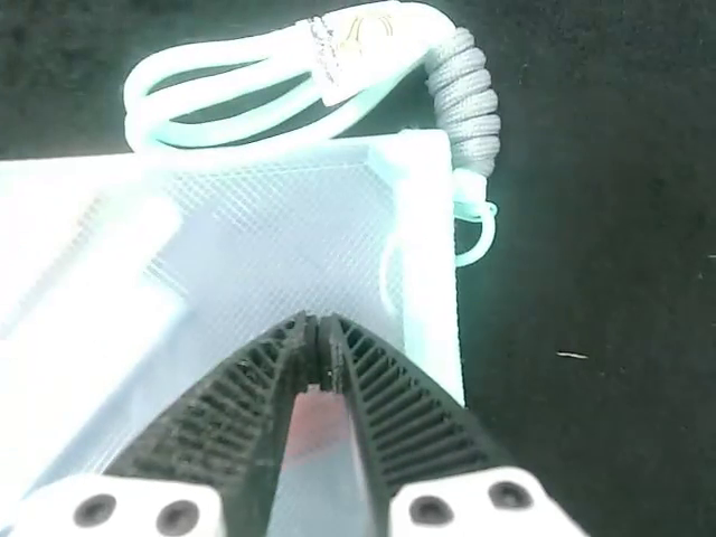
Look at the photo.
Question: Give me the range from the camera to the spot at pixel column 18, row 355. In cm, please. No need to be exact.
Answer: 14 cm.

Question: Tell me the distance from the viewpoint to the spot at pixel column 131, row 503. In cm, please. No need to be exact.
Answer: 7 cm.

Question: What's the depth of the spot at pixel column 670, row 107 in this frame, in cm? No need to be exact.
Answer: 16 cm.

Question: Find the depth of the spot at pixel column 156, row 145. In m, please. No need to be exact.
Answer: 0.14 m.

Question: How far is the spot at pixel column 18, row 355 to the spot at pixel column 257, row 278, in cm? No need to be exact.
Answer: 7 cm.

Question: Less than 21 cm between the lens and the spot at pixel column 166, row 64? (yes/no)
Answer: Yes.

